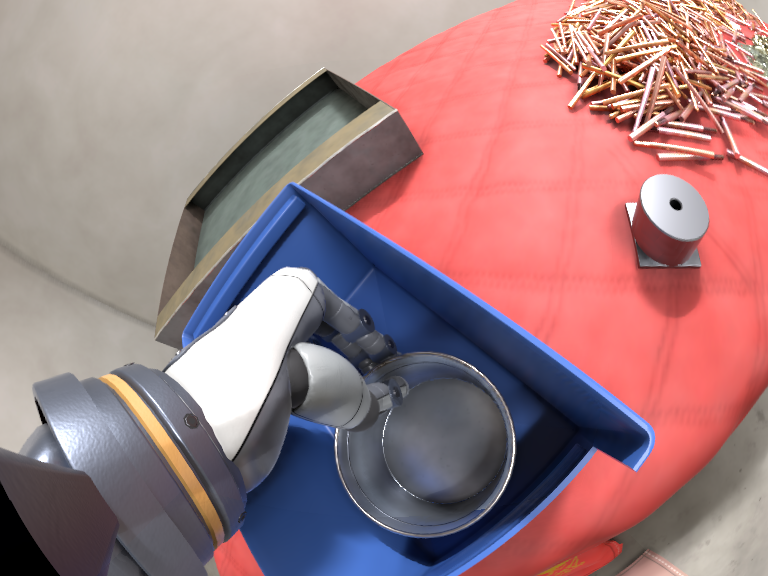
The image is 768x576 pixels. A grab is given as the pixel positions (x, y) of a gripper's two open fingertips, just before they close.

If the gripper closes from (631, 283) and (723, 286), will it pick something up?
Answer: No

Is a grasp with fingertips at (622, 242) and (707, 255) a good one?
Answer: Yes

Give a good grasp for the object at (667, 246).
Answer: [[623, 246], [710, 241]]

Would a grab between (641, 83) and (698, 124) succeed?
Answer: Yes

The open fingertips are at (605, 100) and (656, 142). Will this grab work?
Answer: No

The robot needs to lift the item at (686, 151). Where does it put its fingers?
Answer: [[646, 68], [688, 96]]

